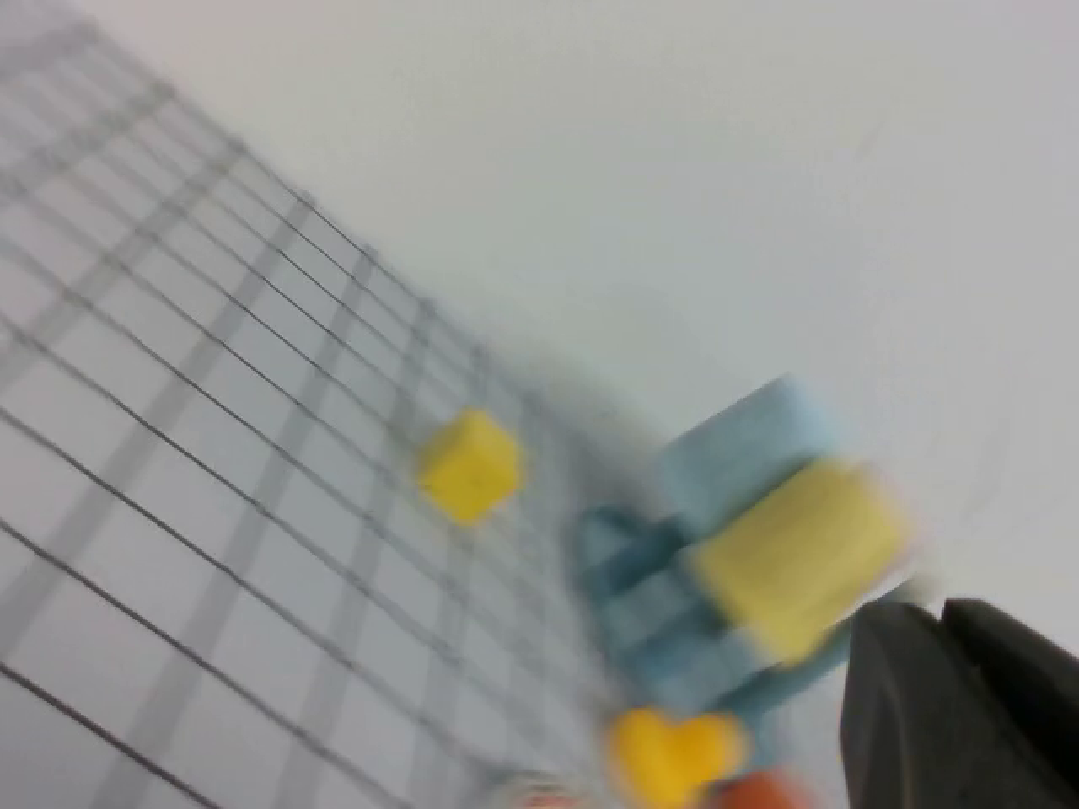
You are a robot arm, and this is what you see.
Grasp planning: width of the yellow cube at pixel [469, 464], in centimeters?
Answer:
4.9 centimeters
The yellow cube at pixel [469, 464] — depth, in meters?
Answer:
0.487 meters
